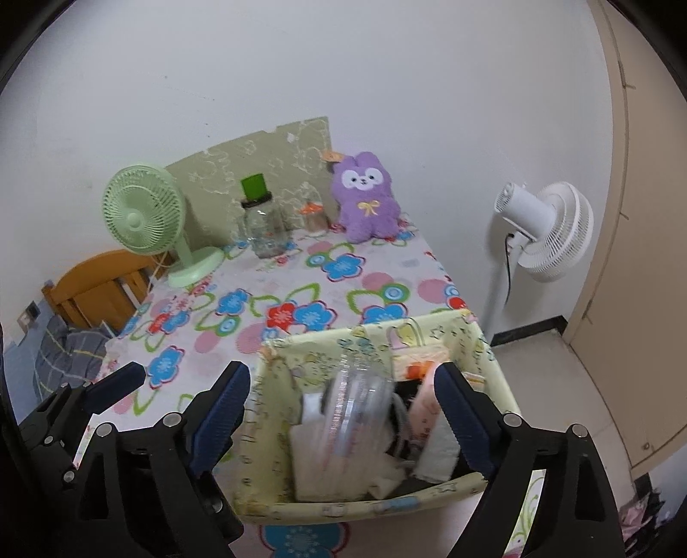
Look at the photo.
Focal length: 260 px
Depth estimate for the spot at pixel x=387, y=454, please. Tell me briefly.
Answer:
About 170 millimeters from the camera.
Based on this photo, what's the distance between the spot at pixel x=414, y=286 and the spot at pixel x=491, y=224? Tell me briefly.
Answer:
About 496 millimeters.
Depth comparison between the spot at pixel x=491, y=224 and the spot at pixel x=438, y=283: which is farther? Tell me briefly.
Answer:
That's the spot at pixel x=491, y=224.
